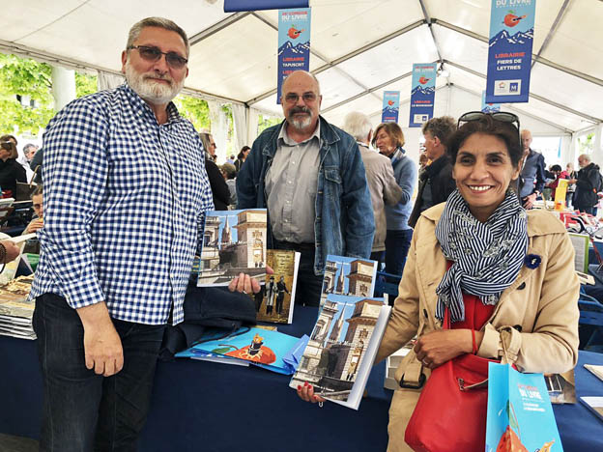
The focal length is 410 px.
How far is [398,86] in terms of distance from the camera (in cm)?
1798

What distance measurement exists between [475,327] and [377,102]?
1920cm

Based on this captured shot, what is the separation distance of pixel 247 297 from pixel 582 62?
1110 cm

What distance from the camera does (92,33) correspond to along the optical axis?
6.59 meters

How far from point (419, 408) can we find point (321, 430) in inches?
20.3

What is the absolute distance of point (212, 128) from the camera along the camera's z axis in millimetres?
12852

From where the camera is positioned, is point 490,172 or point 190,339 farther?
point 190,339

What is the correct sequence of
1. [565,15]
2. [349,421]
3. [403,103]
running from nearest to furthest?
1. [349,421]
2. [565,15]
3. [403,103]

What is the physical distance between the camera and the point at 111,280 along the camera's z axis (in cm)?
121

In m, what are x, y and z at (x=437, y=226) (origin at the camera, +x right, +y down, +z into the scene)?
(0.44, 0.00, 1.33)

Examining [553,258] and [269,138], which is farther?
[269,138]

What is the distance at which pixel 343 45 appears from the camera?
36.8 ft

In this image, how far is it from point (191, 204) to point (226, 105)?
12.4m

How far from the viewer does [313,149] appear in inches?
89.7

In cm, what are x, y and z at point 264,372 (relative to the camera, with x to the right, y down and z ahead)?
(-14, 53, 150)

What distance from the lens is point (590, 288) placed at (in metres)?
2.69

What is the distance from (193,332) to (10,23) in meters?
6.27

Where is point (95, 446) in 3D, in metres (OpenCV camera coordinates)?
(-0.69, 0.74, 1.38)

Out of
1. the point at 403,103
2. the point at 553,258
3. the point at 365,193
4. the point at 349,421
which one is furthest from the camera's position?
the point at 403,103

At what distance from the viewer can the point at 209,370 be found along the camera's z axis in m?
1.53

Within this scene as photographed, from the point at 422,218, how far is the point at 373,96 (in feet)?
58.0

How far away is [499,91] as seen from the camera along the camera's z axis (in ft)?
19.6

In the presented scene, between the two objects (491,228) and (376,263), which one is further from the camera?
(376,263)
